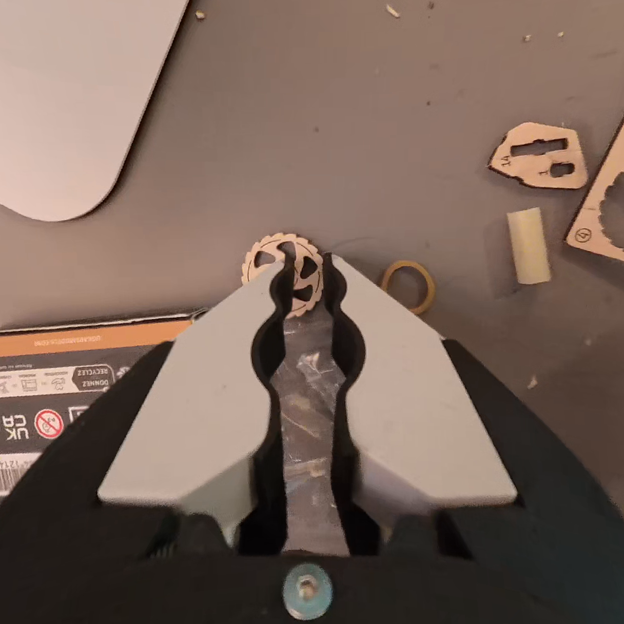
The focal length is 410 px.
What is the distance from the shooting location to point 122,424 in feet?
0.246

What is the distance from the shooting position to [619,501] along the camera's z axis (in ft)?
0.532

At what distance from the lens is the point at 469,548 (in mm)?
58

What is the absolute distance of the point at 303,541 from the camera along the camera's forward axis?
0.174 m

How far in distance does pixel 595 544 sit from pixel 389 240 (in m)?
0.112

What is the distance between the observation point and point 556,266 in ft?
0.492

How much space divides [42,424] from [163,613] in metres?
0.128

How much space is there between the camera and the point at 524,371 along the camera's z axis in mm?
157

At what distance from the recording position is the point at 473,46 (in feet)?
0.459

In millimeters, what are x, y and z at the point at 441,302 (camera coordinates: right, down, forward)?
(49, -4, 156)

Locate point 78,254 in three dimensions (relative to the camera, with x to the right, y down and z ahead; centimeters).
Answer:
(-9.2, -2.3, 16.3)

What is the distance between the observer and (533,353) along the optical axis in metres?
0.156

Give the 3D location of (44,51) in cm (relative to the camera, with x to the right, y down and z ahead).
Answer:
(-9.6, -9.4, 14.7)

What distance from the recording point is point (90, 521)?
0.199 ft
